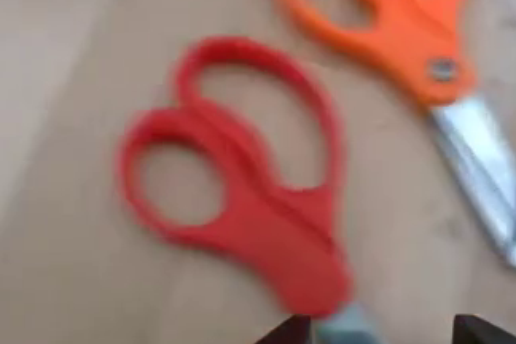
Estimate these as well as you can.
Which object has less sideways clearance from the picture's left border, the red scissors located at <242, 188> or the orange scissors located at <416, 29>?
the red scissors
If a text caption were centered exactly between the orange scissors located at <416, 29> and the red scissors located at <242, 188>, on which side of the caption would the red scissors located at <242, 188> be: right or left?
left
